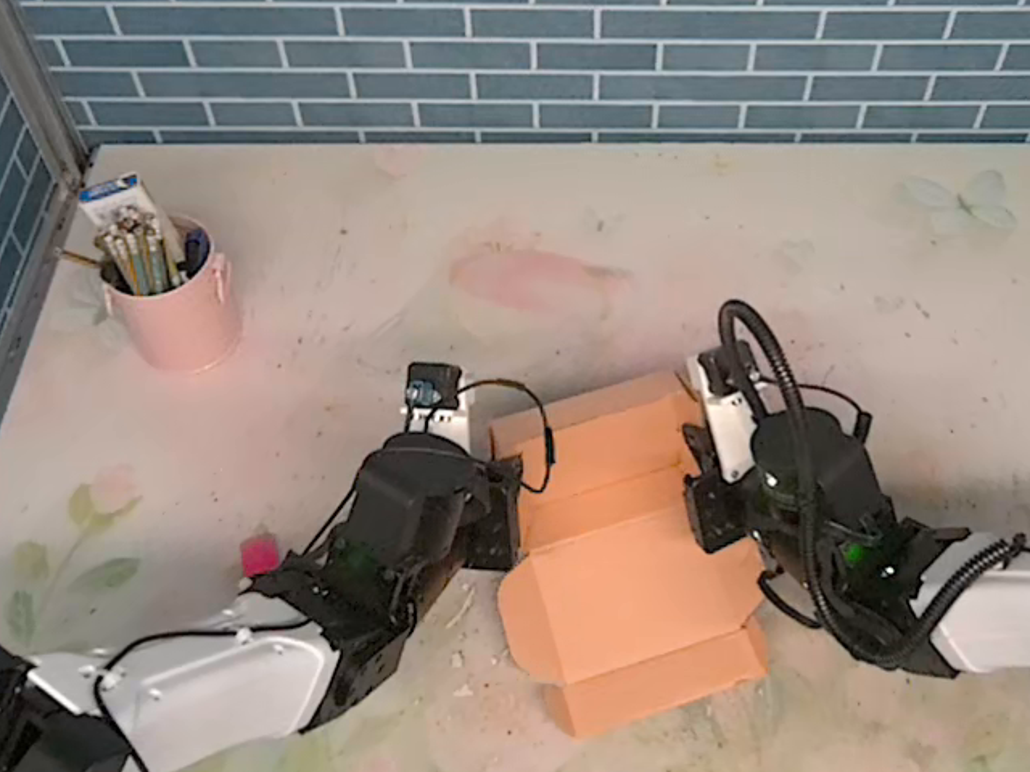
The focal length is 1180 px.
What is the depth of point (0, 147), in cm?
114.2
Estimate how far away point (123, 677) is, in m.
0.511
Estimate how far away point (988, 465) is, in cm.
100.2
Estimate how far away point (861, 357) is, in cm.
108.1
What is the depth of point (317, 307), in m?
1.116
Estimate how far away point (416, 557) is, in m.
0.704
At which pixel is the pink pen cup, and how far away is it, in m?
(203, 314), 1.012 m
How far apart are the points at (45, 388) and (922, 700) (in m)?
0.796
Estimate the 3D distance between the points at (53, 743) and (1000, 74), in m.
1.040
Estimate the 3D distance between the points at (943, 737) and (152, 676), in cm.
58.9
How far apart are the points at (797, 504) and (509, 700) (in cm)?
30.5
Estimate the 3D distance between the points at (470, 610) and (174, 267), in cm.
37.5
